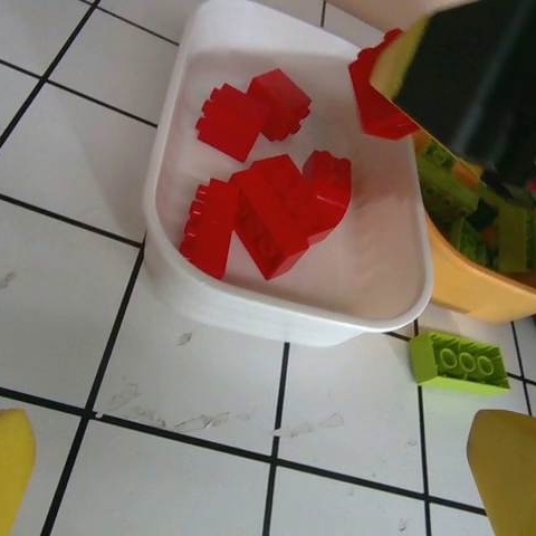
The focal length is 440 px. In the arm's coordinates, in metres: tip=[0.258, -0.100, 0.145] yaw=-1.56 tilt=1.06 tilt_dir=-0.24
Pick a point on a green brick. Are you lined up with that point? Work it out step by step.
Green brick: at (448, 362)
Going straight down, the gripper lands at: (128, 487)
Gap right in the picture ≈ 0.197 m
Gap up in the picture ≈ 0.080 m
Picture right, in the arm's axes = (cos(yaw), sin(yaw)) = (cos(-1.56), sin(-1.56)) = (0.011, -1.000)
Picture up, in the arm's axes = (-sin(yaw), cos(yaw)) = (1.000, 0.011)
Move = gap right × picture right + gap up × picture up = 0.197 × (0.011, -1.000) + 0.080 × (1.000, 0.011) = (0.082, -0.196) m
New position = tip + move = (0.258, -0.100) + (0.082, -0.196) = (0.340, -0.296) m
Distance to move = √(0.082² + (-0.196)²) = 0.212 m
Lined up (within 0.02 m)? 0.212 ≥ 0.02, so no
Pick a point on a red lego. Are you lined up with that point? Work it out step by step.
Red lego: at (214, 207)
Going straight down, the gripper lands at: (128, 487)
Gap right in the picture ≈ 0.024 m
Gap up in the picture ≈ 0.144 m
Picture right, in the arm's axes = (cos(yaw), sin(yaw)) = (cos(-1.56), sin(-1.56)) = (0.011, -1.000)
Picture up, in the arm's axes = (-sin(yaw), cos(yaw)) = (1.000, 0.011)
Move = gap right × picture right + gap up × picture up = 0.024 × (0.011, -1.000) + 0.144 × (1.000, 0.011) = (0.144, -0.022) m
New position = tip + move = (0.258, -0.100) + (0.144, -0.022) = (0.402, -0.122) m
Distance to move = √(0.144² + (-0.022)²) = 0.146 m
Lined up (within 0.02 m)? 0.146 ≥ 0.02, so no
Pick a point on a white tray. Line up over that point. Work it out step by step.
White tray: at (361, 281)
Going straight down, the gripper lands at: (128, 487)
Gap right in the picture ≈ 0.135 m
Gap up in the picture ≈ 0.129 m
Picture right, in the arm's axes = (cos(yaw), sin(yaw)) = (cos(-1.56), sin(-1.56)) = (0.011, -1.000)
Picture up, in the arm's axes = (-sin(yaw), cos(yaw)) = (1.000, 0.011)
Move = gap right × picture right + gap up × picture up = 0.135 × (0.011, -1.000) + 0.129 × (1.000, 0.011) = (0.130, -0.134) m
New position = tip + move = (0.258, -0.100) + (0.130, -0.134) = (0.388, -0.234) m
Distance to move = √(0.130² + (-0.134)²) = 0.187 m
Lined up to begin with (within 0.02 m)? 0.187 ≥ 0.02, so no
